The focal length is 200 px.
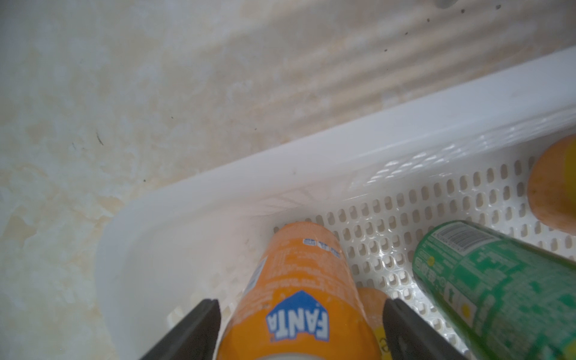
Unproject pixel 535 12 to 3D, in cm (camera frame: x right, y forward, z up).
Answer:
(16.2, 13.6, 11.2)

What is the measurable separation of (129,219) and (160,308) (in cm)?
4.0

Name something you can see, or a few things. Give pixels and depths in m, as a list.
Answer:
- Fanta can (299, 274): 0.085 m

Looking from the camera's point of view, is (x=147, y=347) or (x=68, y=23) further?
(x=68, y=23)

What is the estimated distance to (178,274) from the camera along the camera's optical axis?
9.4cm

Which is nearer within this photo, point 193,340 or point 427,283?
point 193,340

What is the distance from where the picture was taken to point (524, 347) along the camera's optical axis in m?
0.077

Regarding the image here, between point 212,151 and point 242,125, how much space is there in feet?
0.109

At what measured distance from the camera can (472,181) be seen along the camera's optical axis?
0.501 ft

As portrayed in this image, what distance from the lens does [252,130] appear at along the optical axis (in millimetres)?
166

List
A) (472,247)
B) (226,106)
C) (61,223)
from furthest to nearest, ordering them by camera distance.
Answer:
(61,223) > (226,106) > (472,247)

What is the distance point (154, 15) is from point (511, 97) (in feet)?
0.742

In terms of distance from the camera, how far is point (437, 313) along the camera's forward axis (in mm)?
171

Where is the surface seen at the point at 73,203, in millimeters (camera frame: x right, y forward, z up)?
(-211, 192, -13)

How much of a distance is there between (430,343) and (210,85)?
19.5 cm

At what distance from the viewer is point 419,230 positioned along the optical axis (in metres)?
0.162

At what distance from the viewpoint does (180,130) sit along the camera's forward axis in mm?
171

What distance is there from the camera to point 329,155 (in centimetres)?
6.6
